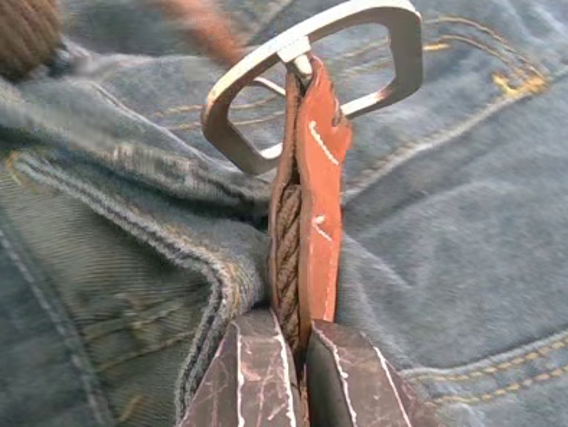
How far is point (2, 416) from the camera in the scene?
0.11 m

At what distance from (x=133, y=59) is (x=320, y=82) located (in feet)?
0.29

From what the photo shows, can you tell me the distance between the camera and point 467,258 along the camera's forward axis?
0.16 m

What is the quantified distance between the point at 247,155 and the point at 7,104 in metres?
0.06

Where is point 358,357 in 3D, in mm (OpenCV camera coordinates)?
(10, 20, 78)

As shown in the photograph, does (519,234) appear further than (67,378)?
Yes

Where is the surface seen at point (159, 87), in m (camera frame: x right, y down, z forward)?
(-0.037, -0.037, 0.169)

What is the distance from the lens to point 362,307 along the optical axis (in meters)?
0.14

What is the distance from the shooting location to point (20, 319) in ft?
0.41

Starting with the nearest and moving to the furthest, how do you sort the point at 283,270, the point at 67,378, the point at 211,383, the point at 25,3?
the point at 211,383 → the point at 283,270 → the point at 67,378 → the point at 25,3

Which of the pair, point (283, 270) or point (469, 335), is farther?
point (469, 335)

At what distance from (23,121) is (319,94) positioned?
0.264ft

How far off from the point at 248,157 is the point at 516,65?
119mm

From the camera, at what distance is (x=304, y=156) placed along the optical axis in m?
0.10

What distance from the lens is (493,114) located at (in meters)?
0.19

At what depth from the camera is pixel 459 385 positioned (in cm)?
14.1

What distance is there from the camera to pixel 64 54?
16.3cm

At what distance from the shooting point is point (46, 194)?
14.1 centimetres

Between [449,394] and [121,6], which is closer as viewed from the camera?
[449,394]

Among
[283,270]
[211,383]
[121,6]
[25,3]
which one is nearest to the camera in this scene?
[211,383]

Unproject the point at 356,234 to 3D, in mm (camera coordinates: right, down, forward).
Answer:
(20, 6, 159)

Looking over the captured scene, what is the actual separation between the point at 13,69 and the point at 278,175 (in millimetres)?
92

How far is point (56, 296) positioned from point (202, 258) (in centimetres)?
4.2
